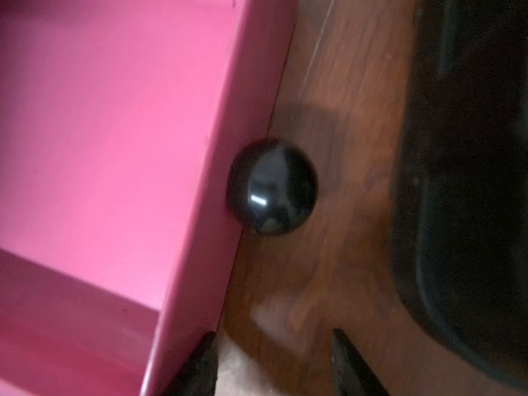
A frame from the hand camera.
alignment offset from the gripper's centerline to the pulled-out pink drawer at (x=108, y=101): 3 inches left, then 3 inches up
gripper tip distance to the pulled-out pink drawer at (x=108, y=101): 5 inches
